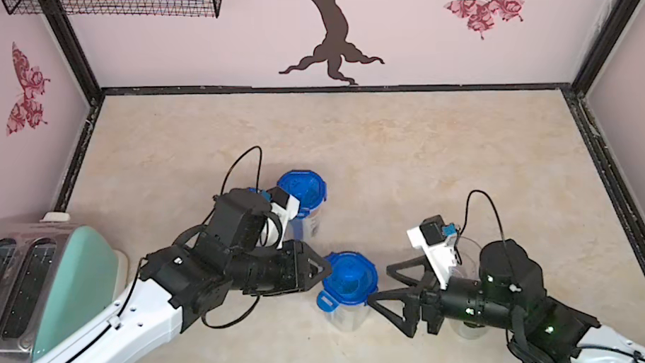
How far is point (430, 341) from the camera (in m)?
0.870
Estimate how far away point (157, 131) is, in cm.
116.8
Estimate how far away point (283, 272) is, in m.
0.681
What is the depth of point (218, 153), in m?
1.118
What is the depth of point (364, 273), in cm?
79.4
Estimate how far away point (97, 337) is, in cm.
48.2
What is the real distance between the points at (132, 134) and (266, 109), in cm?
31.0
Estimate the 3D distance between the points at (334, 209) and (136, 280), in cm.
54.5
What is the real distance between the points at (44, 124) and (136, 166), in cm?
20.4
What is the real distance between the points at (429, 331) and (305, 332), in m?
0.265
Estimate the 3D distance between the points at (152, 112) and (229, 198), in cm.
66.9
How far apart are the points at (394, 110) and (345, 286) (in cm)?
53.9
